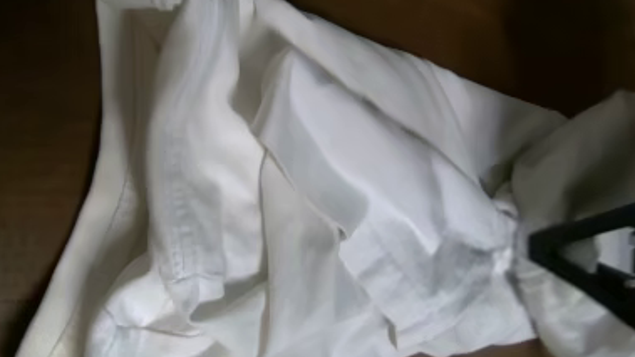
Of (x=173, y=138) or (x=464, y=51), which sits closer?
(x=173, y=138)

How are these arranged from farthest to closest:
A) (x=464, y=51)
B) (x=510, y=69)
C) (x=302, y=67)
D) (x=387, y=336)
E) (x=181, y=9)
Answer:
1. (x=510, y=69)
2. (x=464, y=51)
3. (x=387, y=336)
4. (x=302, y=67)
5. (x=181, y=9)

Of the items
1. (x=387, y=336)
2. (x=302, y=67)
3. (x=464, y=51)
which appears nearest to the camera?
(x=302, y=67)

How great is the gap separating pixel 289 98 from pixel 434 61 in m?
0.148

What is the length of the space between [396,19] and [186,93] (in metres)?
0.152

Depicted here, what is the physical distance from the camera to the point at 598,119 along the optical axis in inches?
12.35

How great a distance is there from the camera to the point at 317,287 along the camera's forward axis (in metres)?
0.208

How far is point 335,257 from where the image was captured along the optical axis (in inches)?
8.35

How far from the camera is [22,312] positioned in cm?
16.7

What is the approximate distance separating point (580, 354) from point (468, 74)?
17.5cm

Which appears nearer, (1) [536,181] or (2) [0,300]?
(2) [0,300]

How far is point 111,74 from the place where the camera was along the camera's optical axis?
18.4 centimetres

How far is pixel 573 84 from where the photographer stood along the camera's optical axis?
1.350ft

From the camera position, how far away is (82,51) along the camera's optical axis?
0.583ft

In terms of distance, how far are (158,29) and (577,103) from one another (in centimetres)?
33.3

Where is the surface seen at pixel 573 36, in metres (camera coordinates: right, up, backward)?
(0.179, 0.100, -0.407)

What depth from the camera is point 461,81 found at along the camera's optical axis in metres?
0.312

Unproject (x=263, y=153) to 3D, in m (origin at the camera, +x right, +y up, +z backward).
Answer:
(-0.019, 0.009, -0.193)

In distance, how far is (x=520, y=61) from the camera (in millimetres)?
362

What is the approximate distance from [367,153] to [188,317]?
8.7 centimetres

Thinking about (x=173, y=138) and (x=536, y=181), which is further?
(x=536, y=181)

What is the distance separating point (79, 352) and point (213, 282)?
0.053m

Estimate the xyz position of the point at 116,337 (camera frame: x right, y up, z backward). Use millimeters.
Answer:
(-66, -52, -170)
